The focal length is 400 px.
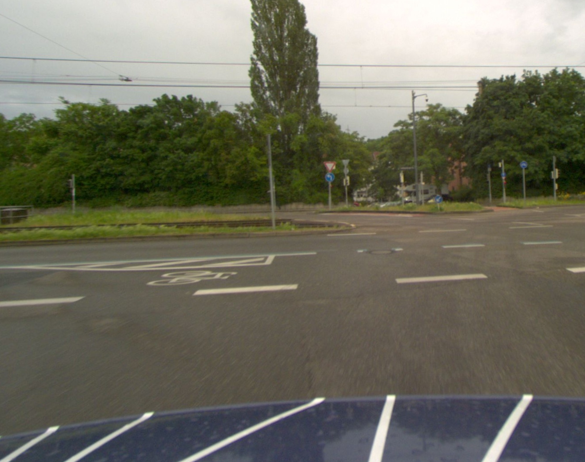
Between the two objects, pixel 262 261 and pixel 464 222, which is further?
pixel 464 222

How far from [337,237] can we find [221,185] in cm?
2633

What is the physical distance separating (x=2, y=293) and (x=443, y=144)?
1950 inches

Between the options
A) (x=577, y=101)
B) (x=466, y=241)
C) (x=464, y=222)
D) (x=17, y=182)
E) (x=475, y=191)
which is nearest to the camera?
(x=466, y=241)

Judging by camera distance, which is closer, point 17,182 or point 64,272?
point 64,272

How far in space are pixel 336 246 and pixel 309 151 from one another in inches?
1167

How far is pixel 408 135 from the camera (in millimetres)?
45055

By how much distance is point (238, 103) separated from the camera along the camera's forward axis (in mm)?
38369

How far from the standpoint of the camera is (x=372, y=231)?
45.9ft

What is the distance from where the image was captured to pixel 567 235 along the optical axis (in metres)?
10.9

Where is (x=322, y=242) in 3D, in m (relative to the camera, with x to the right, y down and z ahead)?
(0.97, 0.34, 12.08)

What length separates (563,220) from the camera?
15016mm

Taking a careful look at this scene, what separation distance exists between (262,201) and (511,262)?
31.3 meters

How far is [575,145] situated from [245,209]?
101ft

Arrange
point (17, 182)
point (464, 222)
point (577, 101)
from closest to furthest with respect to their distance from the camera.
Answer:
point (464, 222) < point (577, 101) < point (17, 182)

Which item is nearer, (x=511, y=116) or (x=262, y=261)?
(x=262, y=261)

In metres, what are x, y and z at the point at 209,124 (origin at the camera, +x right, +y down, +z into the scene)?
(-6.72, -9.40, 37.43)

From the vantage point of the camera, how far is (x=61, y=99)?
132ft

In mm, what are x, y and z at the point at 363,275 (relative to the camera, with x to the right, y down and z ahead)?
(1345, 809, 7395)

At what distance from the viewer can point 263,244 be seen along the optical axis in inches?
478

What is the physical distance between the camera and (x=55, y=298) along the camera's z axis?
7.58 m

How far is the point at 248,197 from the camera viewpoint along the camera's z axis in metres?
38.1

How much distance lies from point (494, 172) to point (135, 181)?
32337 mm
